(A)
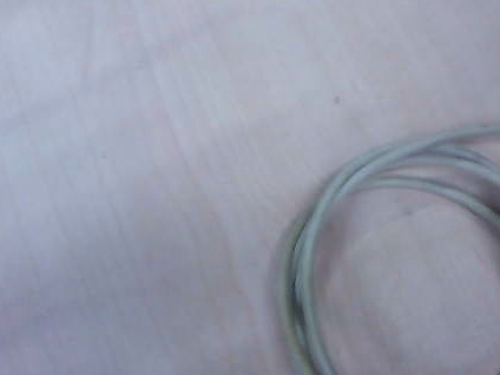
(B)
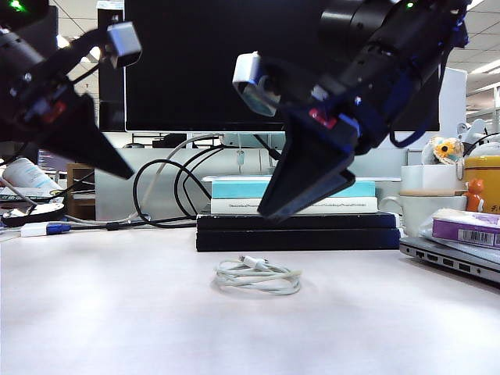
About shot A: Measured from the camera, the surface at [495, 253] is 6.5 inches away.
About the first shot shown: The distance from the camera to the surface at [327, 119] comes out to 7.3 inches.
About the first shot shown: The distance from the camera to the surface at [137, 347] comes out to 7.2 inches.
